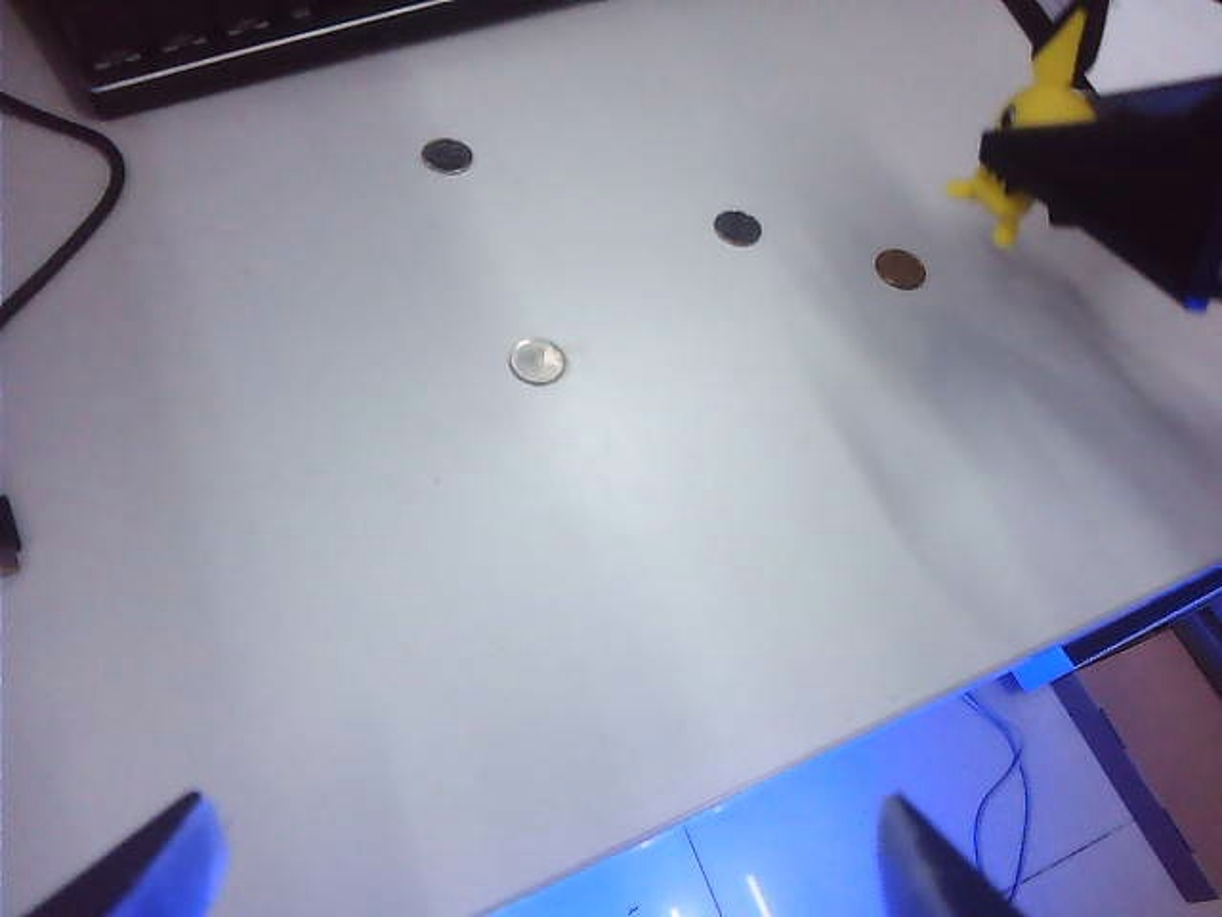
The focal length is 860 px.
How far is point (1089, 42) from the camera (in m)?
0.275
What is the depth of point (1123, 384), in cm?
32.6
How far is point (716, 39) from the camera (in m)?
0.397
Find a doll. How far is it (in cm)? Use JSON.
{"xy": [1045, 106], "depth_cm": 27.5}
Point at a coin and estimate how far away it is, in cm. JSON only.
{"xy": [898, 268], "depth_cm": 33.8}
